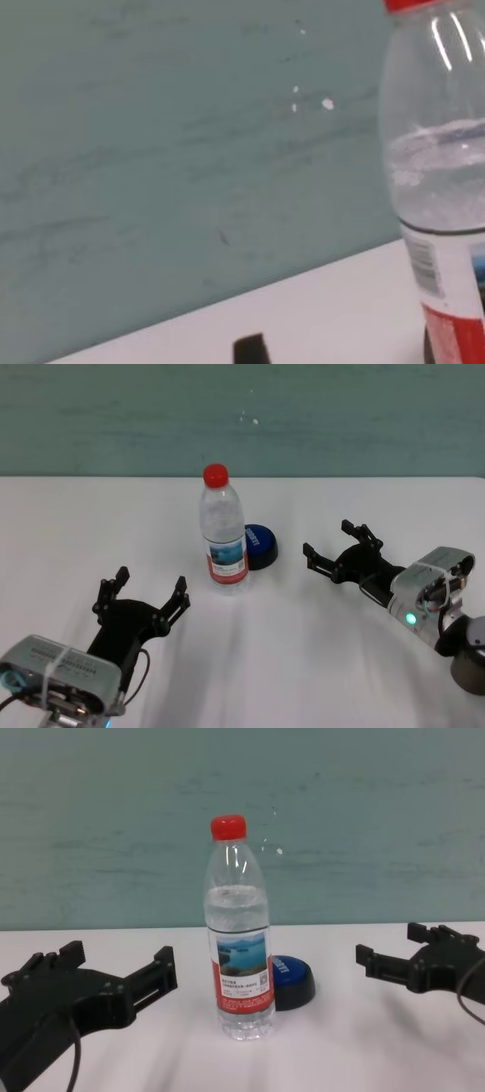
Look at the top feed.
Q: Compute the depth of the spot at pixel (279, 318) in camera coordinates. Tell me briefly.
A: I'd estimate 53.8 cm.
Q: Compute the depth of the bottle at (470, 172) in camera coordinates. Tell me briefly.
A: I'd estimate 27.6 cm.
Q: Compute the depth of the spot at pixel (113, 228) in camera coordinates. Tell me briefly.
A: I'd estimate 56.3 cm.
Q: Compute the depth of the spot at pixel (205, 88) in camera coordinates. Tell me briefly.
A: I'd estimate 55.6 cm.
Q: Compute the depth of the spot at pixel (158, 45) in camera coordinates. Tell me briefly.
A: I'd estimate 54.2 cm.
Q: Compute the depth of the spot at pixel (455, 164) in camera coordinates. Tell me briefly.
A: I'd estimate 27.9 cm.
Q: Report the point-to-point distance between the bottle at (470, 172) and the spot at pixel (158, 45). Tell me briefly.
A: ~31.6 cm
